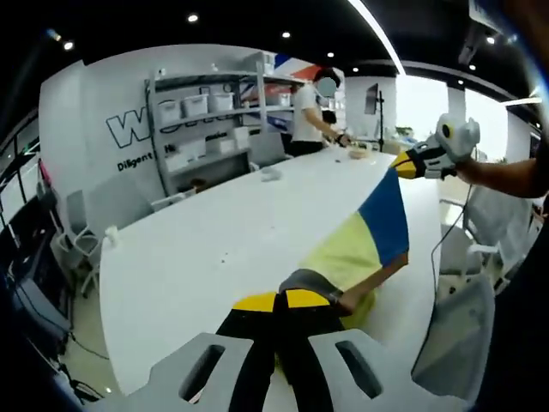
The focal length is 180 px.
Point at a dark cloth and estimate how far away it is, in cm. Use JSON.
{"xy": [300, 148], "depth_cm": 167.6}
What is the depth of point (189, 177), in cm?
241.7
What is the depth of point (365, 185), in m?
0.939
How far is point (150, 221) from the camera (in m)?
0.759
